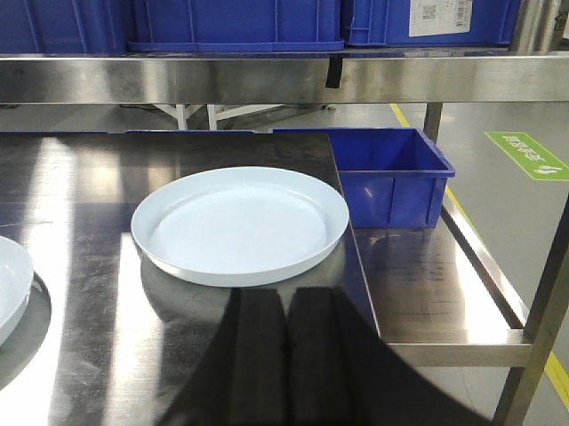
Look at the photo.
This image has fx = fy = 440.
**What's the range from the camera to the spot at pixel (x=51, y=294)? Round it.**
32 cm

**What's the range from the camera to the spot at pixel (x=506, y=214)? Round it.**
196 cm

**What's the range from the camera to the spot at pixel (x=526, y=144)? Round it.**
264 cm

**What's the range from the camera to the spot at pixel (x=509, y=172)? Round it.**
232 cm

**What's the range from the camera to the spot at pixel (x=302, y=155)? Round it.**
55 cm

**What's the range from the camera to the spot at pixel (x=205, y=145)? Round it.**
58 cm

